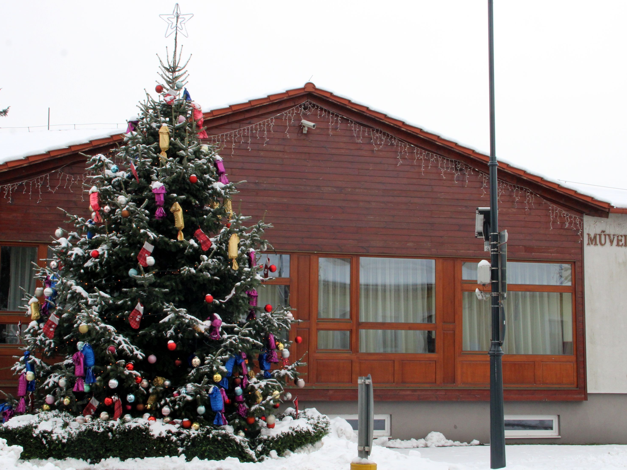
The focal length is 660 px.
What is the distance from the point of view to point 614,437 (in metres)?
12.8

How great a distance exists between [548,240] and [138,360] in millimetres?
8283

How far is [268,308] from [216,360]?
50.6 inches

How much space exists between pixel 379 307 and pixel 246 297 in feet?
13.1

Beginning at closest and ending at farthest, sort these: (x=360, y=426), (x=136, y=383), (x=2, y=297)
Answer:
1. (x=360, y=426)
2. (x=136, y=383)
3. (x=2, y=297)

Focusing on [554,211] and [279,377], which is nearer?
[279,377]

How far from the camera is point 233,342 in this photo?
8653 millimetres

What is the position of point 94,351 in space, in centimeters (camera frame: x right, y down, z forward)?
(-281, 149, 844)

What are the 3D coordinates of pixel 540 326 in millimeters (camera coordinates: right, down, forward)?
(4473, 1803, 13007)

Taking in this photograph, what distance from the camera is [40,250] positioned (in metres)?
11.4

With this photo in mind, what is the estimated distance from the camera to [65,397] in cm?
838

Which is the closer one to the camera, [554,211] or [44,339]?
[44,339]

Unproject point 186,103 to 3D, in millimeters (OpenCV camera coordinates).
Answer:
(-1857, -1913, 9627)

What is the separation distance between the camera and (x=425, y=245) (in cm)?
1254

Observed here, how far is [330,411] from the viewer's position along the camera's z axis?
11.9m

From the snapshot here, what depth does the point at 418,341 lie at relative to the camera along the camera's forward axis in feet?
41.0

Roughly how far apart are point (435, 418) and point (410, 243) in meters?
3.28

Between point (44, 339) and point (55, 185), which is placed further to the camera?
point (55, 185)

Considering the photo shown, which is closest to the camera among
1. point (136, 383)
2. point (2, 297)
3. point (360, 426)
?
point (360, 426)

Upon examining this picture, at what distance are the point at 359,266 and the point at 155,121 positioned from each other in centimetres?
486

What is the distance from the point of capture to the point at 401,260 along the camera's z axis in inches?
496

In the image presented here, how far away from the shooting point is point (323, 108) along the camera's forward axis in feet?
41.0

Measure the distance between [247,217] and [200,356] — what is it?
2174mm
